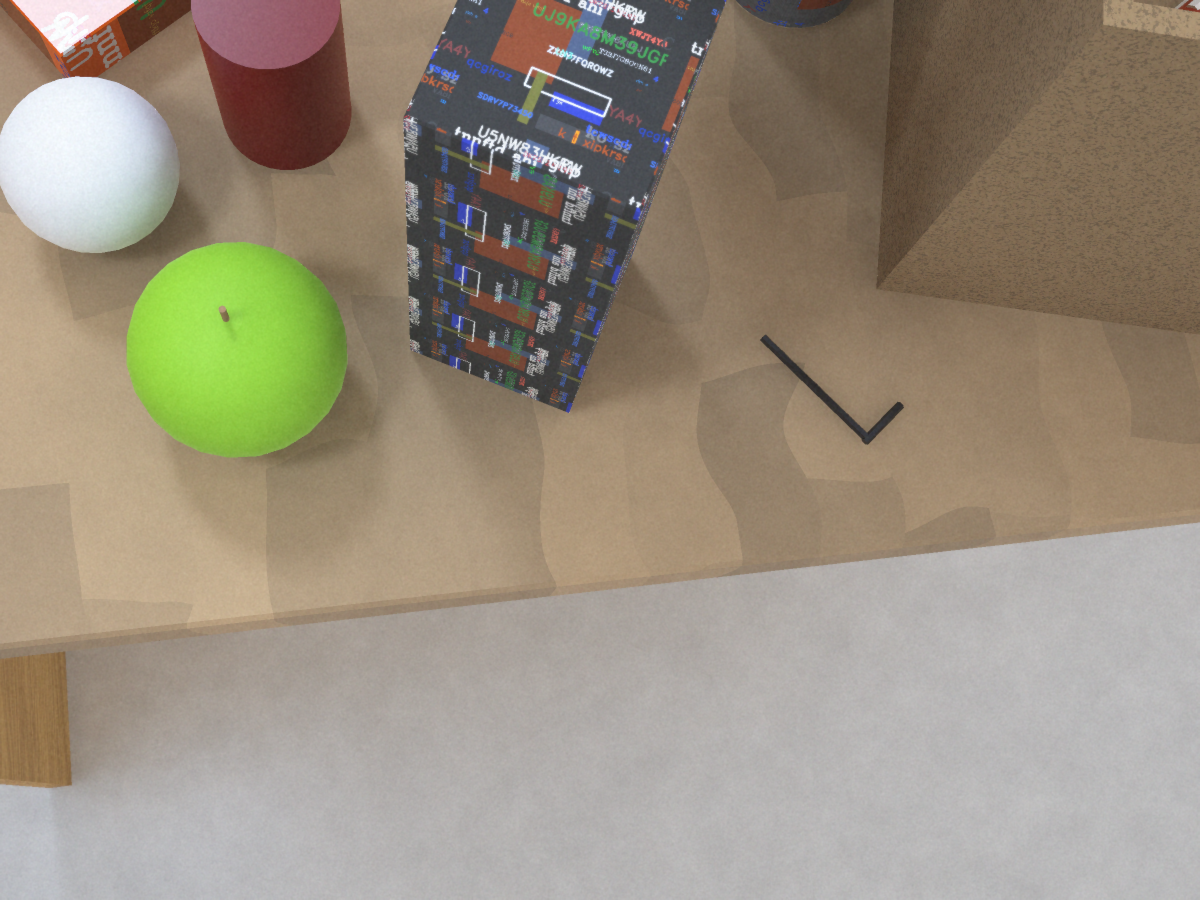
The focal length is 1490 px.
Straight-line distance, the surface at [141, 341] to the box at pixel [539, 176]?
roughly 19.5 centimetres
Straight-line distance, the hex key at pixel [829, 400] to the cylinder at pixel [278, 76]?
roughly 25.3 centimetres
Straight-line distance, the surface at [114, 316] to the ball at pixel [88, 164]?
roughly 7.3 centimetres
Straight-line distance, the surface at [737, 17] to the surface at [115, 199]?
roughly 28.1 centimetres
